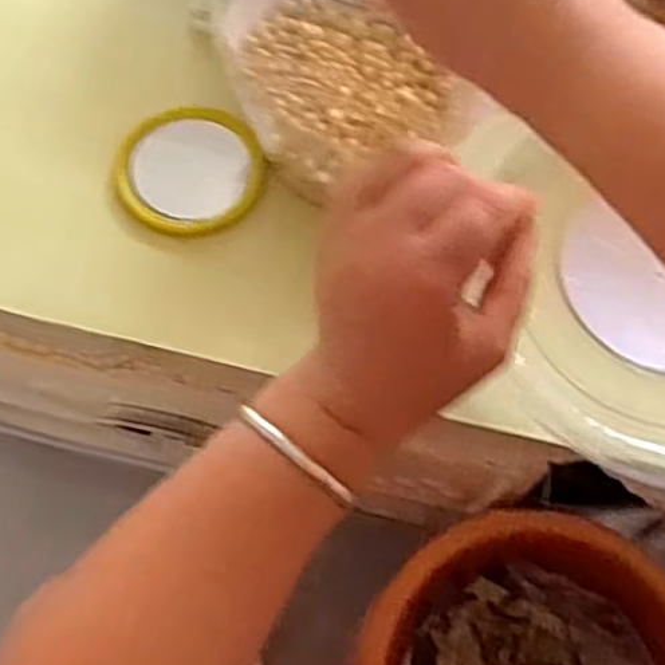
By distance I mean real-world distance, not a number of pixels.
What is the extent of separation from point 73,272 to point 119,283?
0.098ft

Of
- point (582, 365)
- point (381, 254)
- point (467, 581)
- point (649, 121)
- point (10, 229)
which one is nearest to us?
point (649, 121)

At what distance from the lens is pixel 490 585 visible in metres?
0.71

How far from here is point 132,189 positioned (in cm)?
49.1

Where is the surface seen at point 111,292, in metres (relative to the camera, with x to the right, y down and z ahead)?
(-0.135, -0.026, 0.529)

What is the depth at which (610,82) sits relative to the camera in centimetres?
25.5

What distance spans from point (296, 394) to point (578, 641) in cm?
43.4

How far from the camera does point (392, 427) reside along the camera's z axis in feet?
1.19

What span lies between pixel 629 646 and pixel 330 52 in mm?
508

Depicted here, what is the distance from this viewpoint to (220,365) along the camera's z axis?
490mm

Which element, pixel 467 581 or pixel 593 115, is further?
pixel 467 581

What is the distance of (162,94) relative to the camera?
0.57 m

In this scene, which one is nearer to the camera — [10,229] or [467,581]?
[10,229]

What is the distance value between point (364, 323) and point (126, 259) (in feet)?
0.77

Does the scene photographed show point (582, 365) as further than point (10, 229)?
No

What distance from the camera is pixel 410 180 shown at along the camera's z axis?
0.34 m

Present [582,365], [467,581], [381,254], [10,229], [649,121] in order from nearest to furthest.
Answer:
[649,121], [381,254], [582,365], [10,229], [467,581]

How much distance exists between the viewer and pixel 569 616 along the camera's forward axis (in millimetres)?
706

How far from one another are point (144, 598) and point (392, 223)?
17.0 cm

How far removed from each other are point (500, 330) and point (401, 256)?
5.5cm

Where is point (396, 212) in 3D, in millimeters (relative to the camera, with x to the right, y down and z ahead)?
(25, -48, 337)

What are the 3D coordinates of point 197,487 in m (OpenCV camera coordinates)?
(-0.054, 0.060, 0.358)

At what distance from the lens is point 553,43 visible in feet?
0.85
